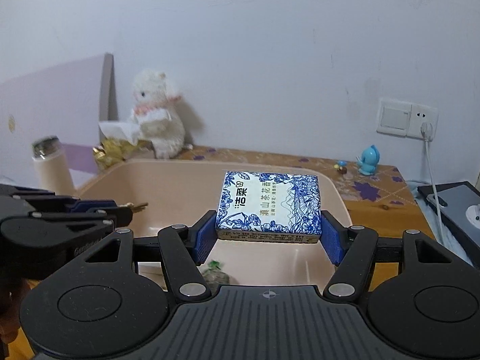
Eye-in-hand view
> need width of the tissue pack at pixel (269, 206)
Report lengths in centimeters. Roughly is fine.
6 centimeters
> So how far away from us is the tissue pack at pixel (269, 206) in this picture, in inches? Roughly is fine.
5 inches
